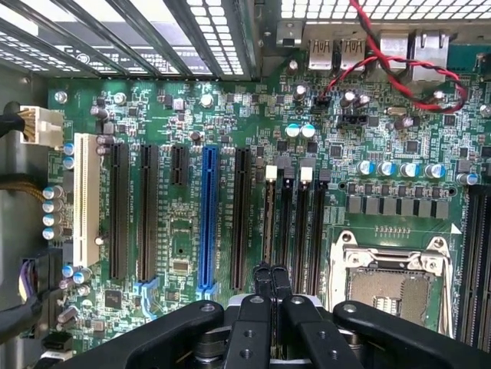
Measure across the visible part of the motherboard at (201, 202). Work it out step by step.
True size: about 27.3 cm
Opposite edges: (45, 209), (476, 190)
Size in pixels = sqrt((476 - 45)^2 + (209 - 190)^2) = 431 px
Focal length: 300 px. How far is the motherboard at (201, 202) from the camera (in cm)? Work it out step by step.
Distance = focal length * true size / size in pixels = 300 * 27.3 / 431 = 19.0 cm
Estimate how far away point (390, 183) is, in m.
0.19
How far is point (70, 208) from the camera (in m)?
0.21
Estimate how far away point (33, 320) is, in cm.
15.8
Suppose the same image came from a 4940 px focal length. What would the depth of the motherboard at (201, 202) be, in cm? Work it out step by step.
Distance = focal length * true size / size in pixels = 4940 * 27.3 / 431 = 312.9 cm
